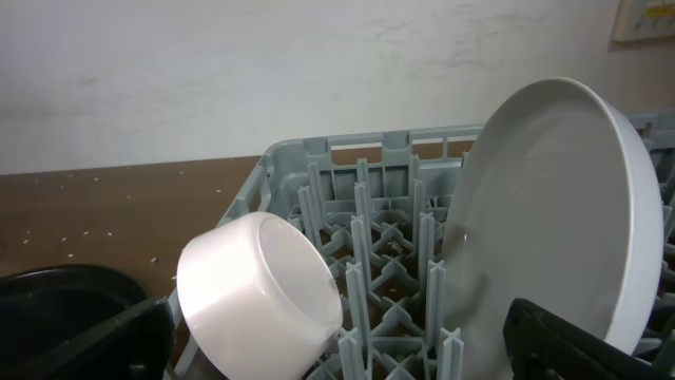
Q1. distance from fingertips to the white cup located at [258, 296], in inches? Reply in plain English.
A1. The gap is 4.2 in.

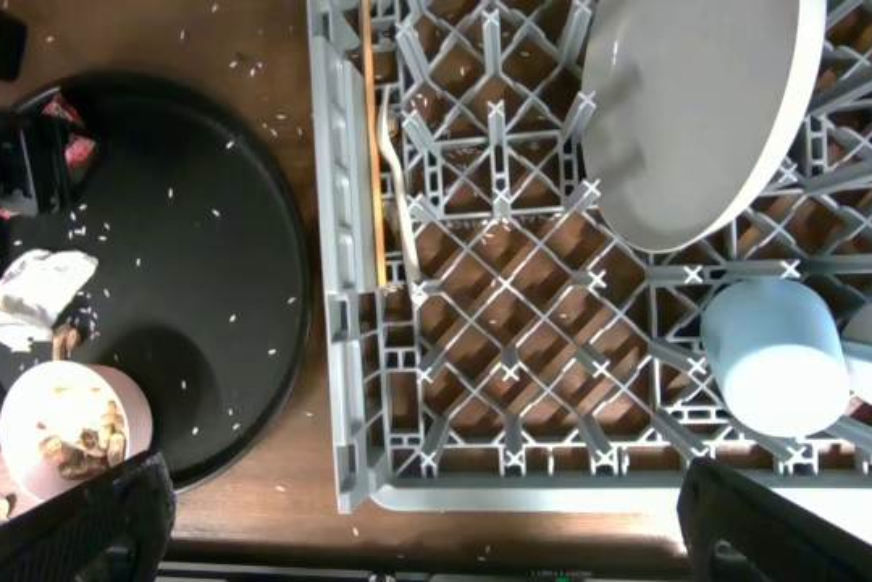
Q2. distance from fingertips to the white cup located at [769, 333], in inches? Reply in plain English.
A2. The gap is 11.0 in.

